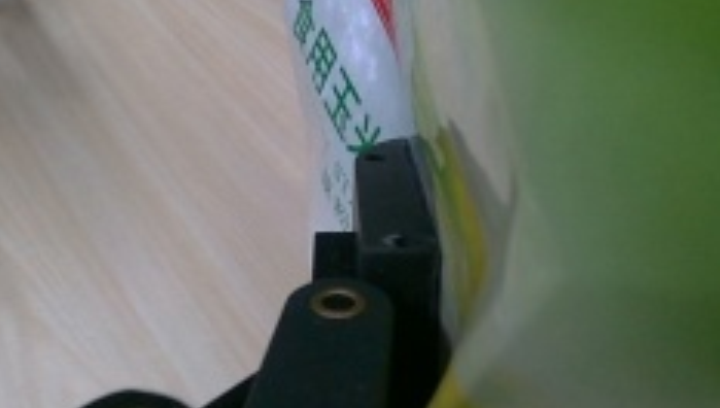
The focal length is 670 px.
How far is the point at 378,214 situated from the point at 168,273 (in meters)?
0.184

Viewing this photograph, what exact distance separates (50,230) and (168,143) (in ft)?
0.193

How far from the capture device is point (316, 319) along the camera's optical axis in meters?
0.071

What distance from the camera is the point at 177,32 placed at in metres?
0.310

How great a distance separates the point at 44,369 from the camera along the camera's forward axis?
0.812 ft

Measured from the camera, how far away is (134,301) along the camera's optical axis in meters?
0.253

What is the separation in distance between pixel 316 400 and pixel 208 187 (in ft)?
0.714

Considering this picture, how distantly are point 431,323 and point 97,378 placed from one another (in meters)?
0.194

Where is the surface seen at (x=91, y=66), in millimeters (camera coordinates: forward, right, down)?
(310, -128, -65)

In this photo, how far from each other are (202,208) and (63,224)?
6.0cm

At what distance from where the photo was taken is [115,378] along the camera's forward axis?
0.241m

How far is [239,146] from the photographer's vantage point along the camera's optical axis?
0.276 meters

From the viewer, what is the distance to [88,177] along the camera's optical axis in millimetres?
282

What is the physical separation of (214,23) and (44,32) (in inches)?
3.57

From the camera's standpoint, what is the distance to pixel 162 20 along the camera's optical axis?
31.6 cm

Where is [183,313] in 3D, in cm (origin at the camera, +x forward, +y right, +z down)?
(24.8, -6.5, 4.0)

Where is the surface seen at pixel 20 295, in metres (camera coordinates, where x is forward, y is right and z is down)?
(0.262, -0.133, 0.035)

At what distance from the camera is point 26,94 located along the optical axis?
0.309 meters
